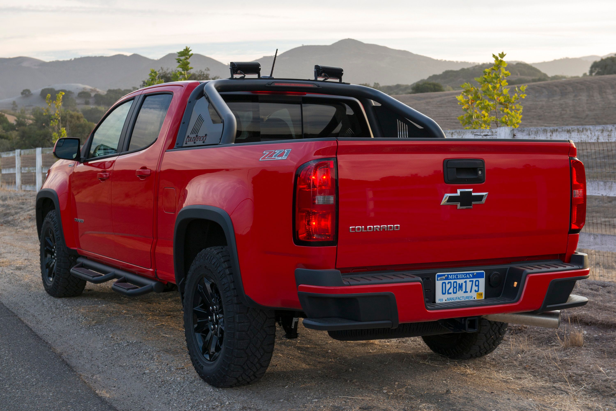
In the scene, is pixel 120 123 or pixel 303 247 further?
pixel 120 123

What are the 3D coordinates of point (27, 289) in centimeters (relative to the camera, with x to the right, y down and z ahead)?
(-321, 96, 689)

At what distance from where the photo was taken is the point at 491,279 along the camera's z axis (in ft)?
11.7

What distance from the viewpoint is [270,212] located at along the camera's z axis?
11.0ft

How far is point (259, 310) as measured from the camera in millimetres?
3729

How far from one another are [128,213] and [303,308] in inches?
90.7

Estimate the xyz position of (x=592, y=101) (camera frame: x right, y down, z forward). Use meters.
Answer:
(21.93, -8.03, 46.44)

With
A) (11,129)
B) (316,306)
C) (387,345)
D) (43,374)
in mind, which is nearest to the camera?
(316,306)

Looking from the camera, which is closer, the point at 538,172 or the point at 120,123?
the point at 538,172

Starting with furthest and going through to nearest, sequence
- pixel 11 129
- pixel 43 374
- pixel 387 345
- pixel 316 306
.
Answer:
pixel 11 129, pixel 387 345, pixel 43 374, pixel 316 306

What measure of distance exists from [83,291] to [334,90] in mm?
3839

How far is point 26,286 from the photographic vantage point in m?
7.02

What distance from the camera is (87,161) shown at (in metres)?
5.88

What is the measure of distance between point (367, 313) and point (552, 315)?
4.53ft

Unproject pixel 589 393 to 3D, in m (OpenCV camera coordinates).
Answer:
(1.85, 1.23, 3.94)

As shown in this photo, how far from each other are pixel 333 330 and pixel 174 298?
12.1 feet

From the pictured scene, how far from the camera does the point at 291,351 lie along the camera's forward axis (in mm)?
4742

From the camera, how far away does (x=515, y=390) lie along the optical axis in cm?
398

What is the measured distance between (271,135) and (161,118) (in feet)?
3.01

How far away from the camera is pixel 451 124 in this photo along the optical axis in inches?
1601

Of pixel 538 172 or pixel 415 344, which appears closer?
pixel 538 172

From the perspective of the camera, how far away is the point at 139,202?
15.7 ft

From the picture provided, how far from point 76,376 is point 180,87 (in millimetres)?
2272
